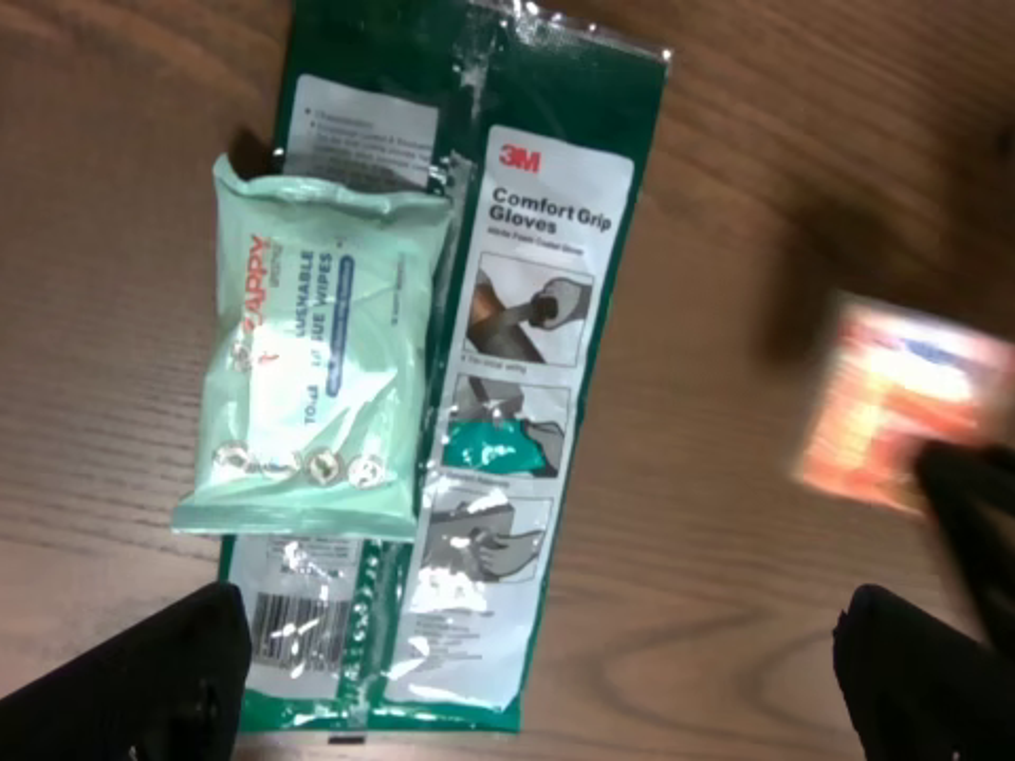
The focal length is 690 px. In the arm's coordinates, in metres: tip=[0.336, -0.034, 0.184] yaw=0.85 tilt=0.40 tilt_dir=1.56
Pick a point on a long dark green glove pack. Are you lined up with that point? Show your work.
Long dark green glove pack: pixel (478, 102)
Spot straight below the gripper: (401, 390)
Offset right in the image ≈ 0.034 m
Offset up in the image ≈ 0.103 m
Image right, in the arm's axes = (cos(yaw), sin(yaw)) = (cos(0.85), sin(0.85)) = (0.660, 0.751)
Image up, in the arm's axes = (-sin(yaw), cos(yaw)) = (-0.751, 0.660)
Move = offset right · image right + offset up · image up = 0.034 · (0.660, 0.751) + 0.103 · (-0.751, 0.660) = (-0.055, 0.094) m
Target = tip + move = (0.336, -0.034) + (-0.055, 0.094) = (0.281, 0.060) m
Length of the move = √((-0.055)² + 0.094²) = 0.109 m
Lined up (within 0.02 m)? 0.109 ≥ 0.02, so no
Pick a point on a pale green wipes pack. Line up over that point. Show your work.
Pale green wipes pack: pixel (328, 250)
Spot straight below the gripper: (401, 390)
Offset right in the image ≈ -0.022 m
Offset up in the image ≈ 0.050 m
Image right, in the arm's axes = (cos(yaw), sin(yaw)) = (cos(0.85), sin(0.85)) = (0.660, 0.751)
Image up, in the arm's axes = (-sin(yaw), cos(yaw)) = (-0.751, 0.660)
Move = offset right · image right + offset up · image up = -0.022 · (0.660, 0.751) + 0.050 · (-0.751, 0.660) = (-0.052, 0.016) m
Target = tip + move = (0.336, -0.034) + (-0.052, 0.016) = (0.284, -0.018) m
Length of the move = √((-0.052)² + 0.016²) = 0.054 m
Lined up before moving (within 0.02 m)? 0.054 ≥ 0.02, so no
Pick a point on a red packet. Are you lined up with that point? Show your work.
Red packet: pixel (925, 381)
Spot straight below the gripper: (401, 390)
Offset right in the image ≈ 0.176 m
Offset up in the image ≈ 0.006 m
Image right, in the arm's axes = (cos(yaw), sin(yaw)) = (cos(0.85), sin(0.85)) = (0.660, 0.751)
Image up, in the arm's axes = (-sin(yaw), cos(yaw)) = (-0.751, 0.660)
Move = offset right · image right + offset up · image up = 0.176 · (0.660, 0.751) + 0.006 · (-0.751, 0.660) = (0.112, 0.136) m
Target = tip + move = (0.336, -0.034) + (0.112, 0.136) = (0.448, 0.102) m
Length of the move = √(0.112² + 0.136²) = 0.176 m
Lined up (within 0.02 m)? 0.176 ≥ 0.02, so no
